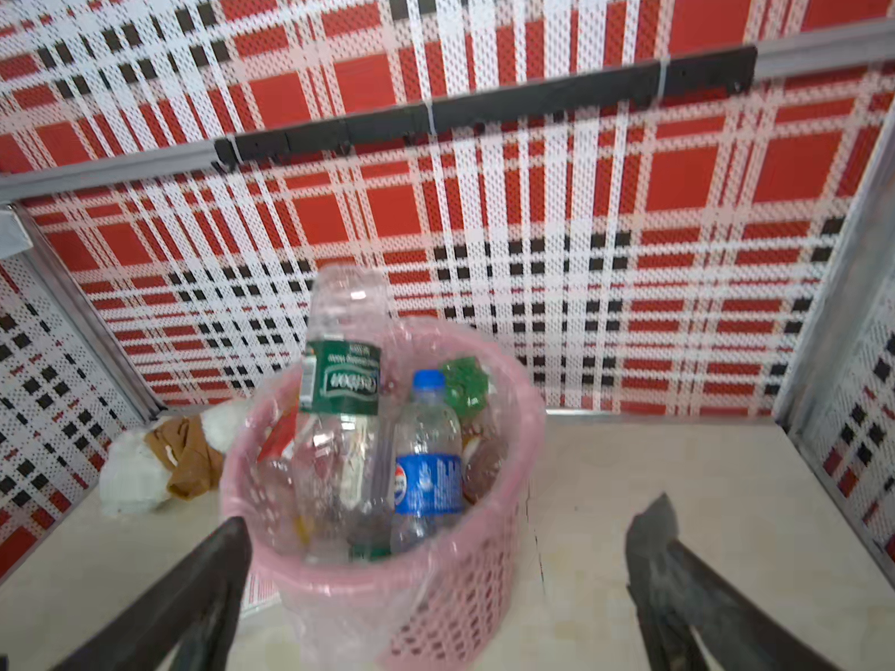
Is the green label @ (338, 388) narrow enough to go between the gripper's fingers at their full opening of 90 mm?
Yep
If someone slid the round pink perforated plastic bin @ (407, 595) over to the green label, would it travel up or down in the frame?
Up
